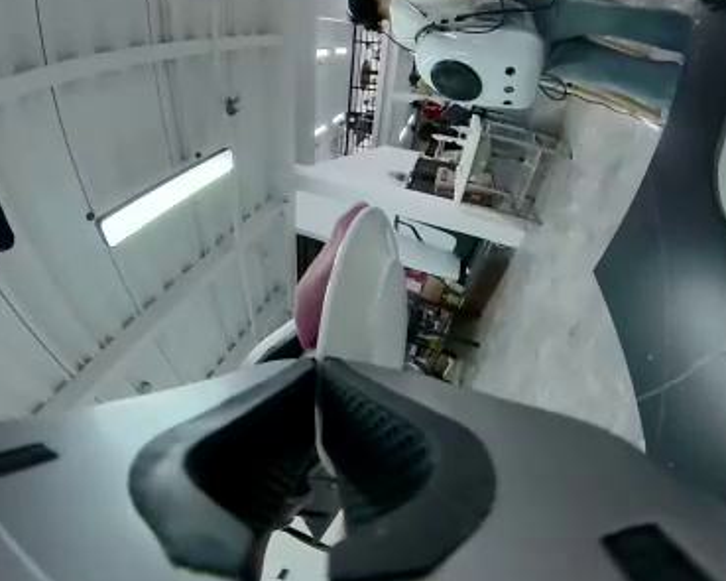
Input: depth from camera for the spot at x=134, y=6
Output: About 36.1 inches
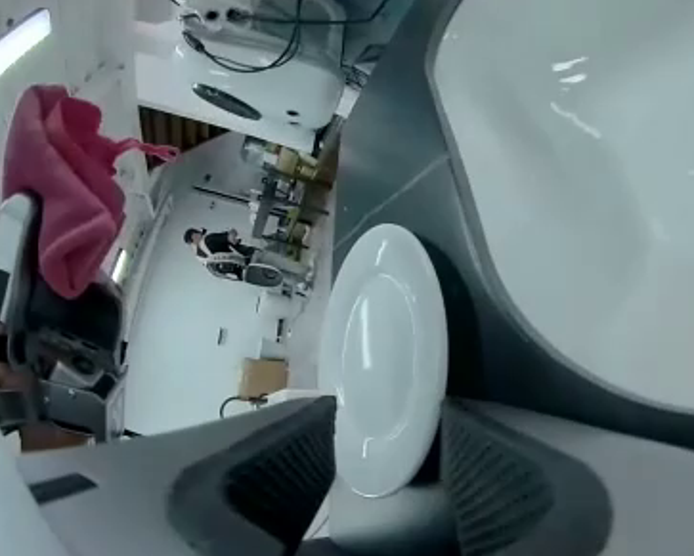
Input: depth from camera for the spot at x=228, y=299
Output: About 189.9 inches
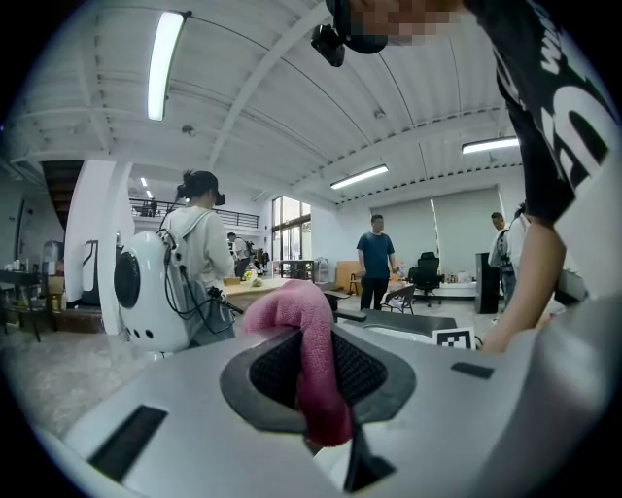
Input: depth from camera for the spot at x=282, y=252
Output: About 207.9 inches
